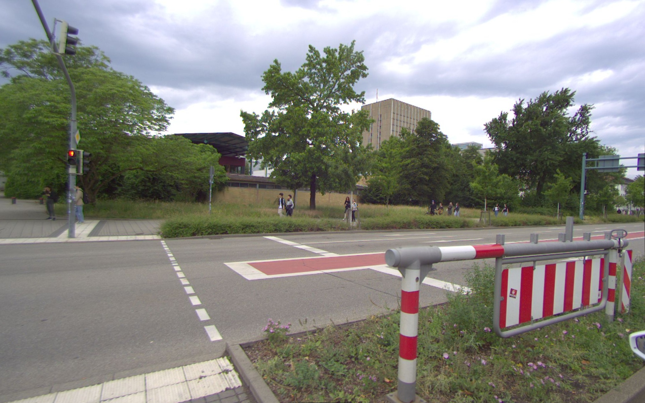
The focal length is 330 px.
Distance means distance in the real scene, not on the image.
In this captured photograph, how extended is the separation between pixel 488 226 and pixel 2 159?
29.9 m

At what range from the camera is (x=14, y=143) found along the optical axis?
52.9 feet

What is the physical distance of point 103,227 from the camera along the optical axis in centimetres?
1468

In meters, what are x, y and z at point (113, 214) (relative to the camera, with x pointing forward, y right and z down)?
(18.65, -11.96, 0.56)

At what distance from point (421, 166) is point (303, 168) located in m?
16.7

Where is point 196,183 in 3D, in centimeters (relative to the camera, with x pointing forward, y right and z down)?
(2644, -1031, -160)

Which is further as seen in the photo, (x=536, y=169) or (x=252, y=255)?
(x=536, y=169)

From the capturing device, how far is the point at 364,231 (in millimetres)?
18008

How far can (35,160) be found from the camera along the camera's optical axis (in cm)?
1449

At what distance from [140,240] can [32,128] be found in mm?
8008

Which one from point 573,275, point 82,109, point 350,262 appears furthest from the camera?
point 82,109

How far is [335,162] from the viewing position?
19.3 meters

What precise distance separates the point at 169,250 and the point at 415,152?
119 ft

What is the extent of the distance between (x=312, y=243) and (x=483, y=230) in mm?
13522

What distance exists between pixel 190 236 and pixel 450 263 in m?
10.1

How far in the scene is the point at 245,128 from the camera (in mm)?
27211

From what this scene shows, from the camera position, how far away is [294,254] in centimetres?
968

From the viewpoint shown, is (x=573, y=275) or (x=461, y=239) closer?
(x=573, y=275)

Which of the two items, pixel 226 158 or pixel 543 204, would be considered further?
pixel 226 158

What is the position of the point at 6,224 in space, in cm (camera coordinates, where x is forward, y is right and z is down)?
(1399, -1345, 85)

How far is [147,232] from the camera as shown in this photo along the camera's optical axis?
14.0m

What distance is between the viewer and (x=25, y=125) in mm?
14905

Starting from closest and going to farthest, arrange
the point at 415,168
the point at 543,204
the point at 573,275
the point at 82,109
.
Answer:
the point at 573,275 → the point at 82,109 → the point at 415,168 → the point at 543,204
